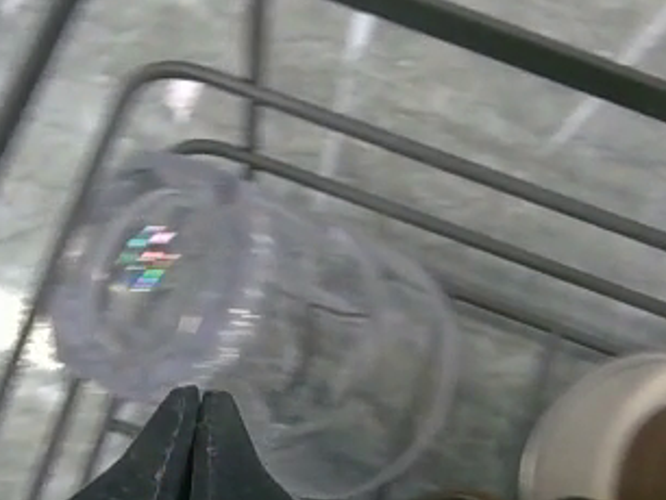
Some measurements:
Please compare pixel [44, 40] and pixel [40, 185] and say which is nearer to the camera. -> Between pixel [44, 40] and pixel [40, 185], the lens is nearest to pixel [44, 40].
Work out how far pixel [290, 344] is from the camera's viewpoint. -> Relative to the camera, pixel [290, 344] sits at a depth of 6.7 in.
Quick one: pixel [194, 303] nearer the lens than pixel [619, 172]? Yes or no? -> yes
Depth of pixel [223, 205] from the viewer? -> The distance between the lens and pixel [223, 205] is 6.5 in.
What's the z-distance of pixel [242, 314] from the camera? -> The camera is separated from pixel [242, 314] by 6.4 in.
